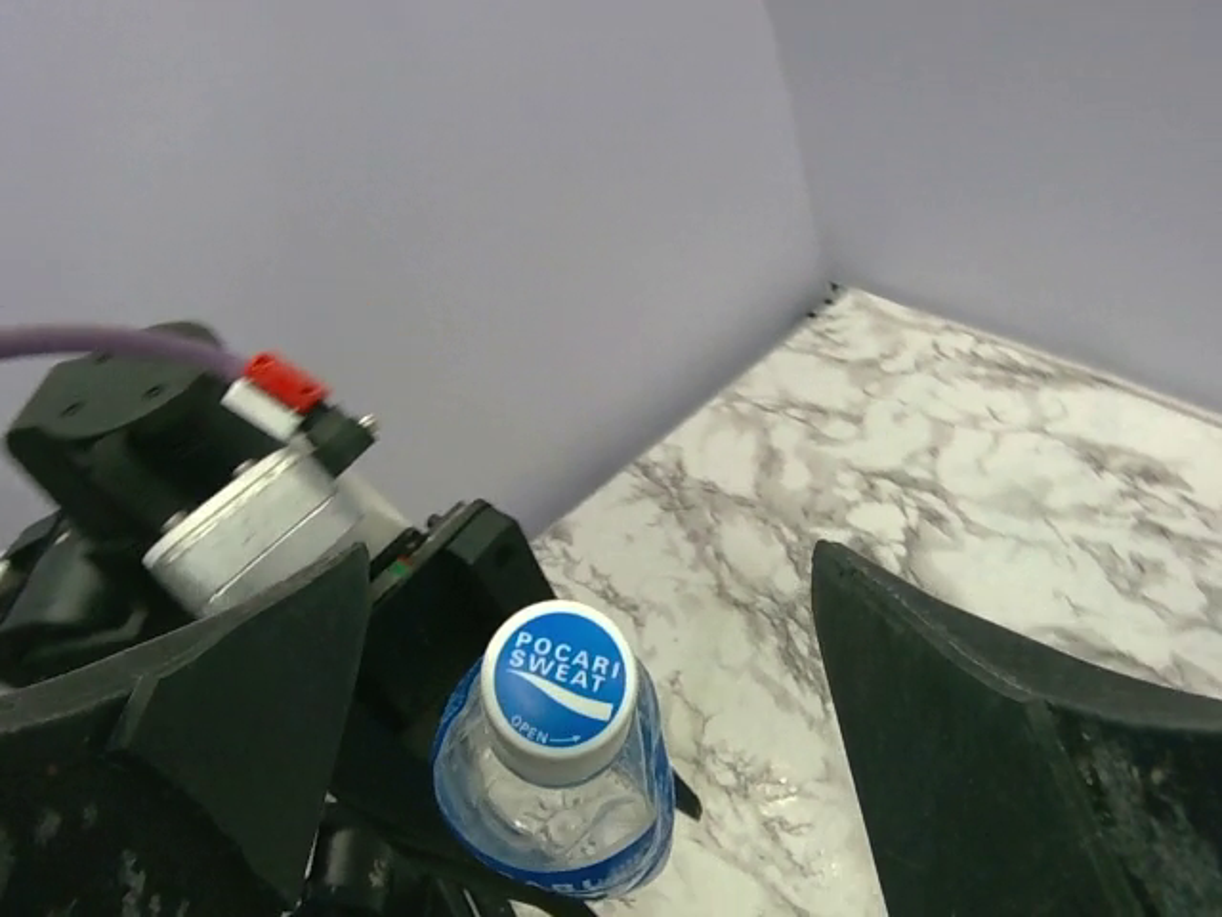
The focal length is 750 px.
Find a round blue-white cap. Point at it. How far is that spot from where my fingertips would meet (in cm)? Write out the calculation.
Where the fingertips would meet: pixel (587, 562), depth ≈ 14.9 cm
Round blue-white cap: pixel (558, 677), depth ≈ 14.1 cm
Ahead = object depth - fingertip depth = 14.1 - 14.9 = -0.8 cm
Right of the fingertips ≈ -0.5 cm
Down from the fingertips ≈ 2.1 cm
Total distance = √(ahead² + right² + down²) = √((-0.8)² + (-0.5)² + 2.1²) = 2.3 cm
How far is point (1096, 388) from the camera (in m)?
0.705
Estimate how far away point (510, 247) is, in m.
0.708
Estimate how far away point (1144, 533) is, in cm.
59.7
